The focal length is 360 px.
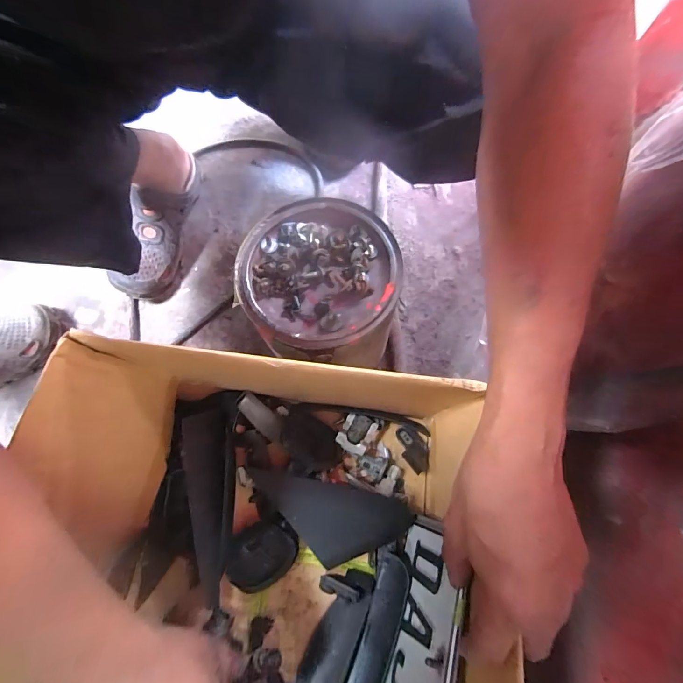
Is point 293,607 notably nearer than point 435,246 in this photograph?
Yes

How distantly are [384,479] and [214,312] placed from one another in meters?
0.33

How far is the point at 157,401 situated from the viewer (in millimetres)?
358

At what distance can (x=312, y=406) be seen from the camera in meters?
0.43

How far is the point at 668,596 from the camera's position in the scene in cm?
31.3

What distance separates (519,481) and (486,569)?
0.06m

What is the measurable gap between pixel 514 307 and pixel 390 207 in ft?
1.38

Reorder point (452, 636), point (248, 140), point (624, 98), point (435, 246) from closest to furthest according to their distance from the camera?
point (624, 98)
point (452, 636)
point (435, 246)
point (248, 140)

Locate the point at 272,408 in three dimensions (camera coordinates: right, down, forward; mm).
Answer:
(-82, 80, 422)

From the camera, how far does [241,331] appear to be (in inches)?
20.61

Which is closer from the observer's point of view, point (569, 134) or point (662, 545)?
point (569, 134)

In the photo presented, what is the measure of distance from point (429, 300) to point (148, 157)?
0.46 m

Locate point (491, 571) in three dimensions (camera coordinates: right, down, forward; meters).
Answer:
(0.088, 0.135, 0.215)

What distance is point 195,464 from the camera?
0.38 m

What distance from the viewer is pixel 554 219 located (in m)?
0.21

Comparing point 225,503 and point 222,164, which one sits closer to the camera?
point 225,503

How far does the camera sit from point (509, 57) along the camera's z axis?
0.21m

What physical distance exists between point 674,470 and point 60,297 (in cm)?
78.6

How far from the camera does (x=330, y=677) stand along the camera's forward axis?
37.0cm

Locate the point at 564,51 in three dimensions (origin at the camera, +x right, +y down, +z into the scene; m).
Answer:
(0.118, -0.155, 0.190)

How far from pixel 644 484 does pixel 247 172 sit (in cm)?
67.7

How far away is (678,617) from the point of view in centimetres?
29.8

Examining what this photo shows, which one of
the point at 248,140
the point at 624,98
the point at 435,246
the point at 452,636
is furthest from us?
the point at 248,140
